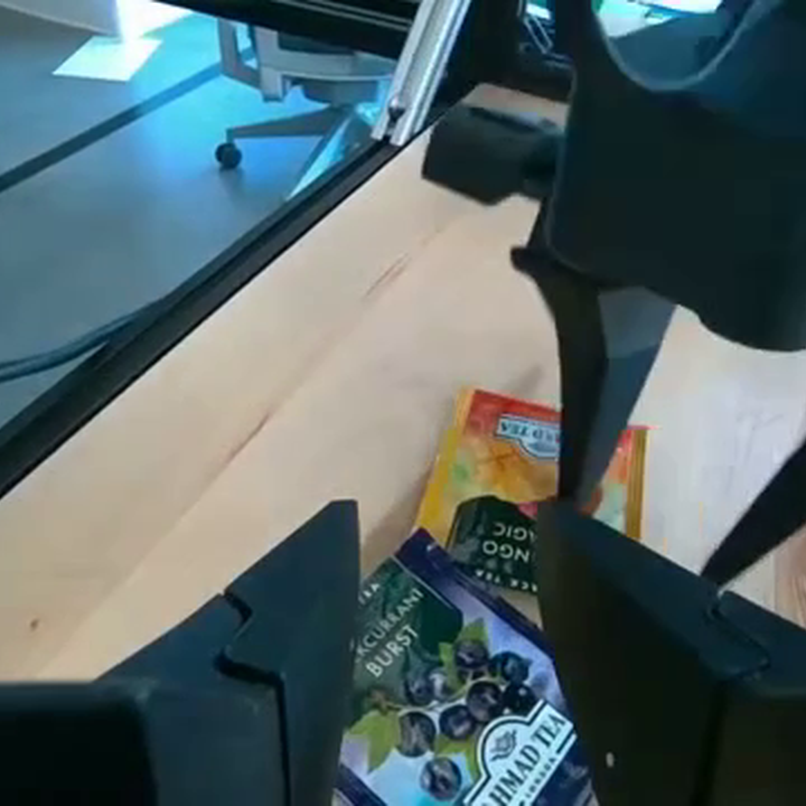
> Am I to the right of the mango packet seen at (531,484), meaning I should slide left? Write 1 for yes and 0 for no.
0
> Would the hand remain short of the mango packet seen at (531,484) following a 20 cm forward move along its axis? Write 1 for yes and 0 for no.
0
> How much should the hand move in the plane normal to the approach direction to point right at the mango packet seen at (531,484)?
right by 3.3 cm and down by 4.7 cm
